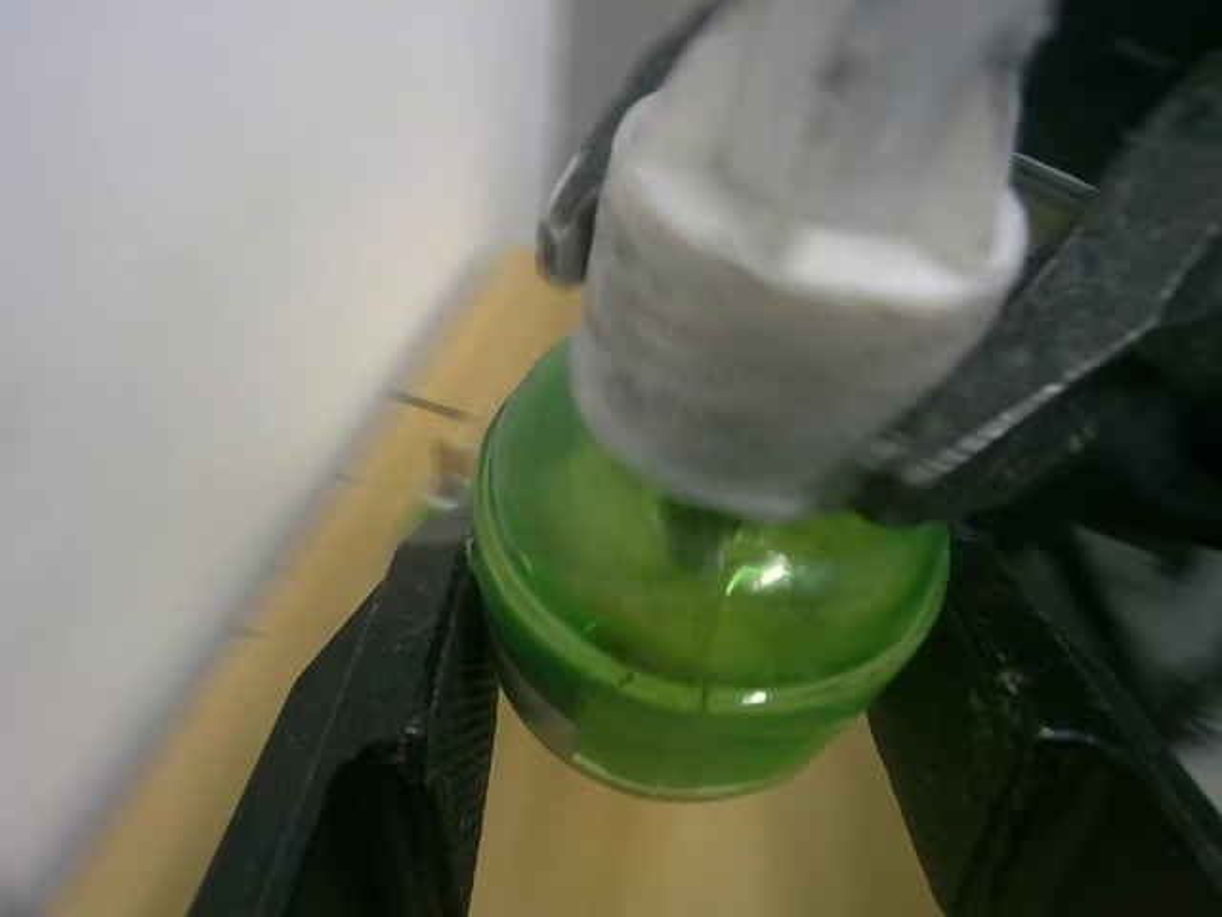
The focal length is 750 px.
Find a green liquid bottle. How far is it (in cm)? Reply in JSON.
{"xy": [690, 648], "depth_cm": 5.7}
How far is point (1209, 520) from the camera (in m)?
0.783
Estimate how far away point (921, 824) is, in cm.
7.0
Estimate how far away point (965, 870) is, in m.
0.063
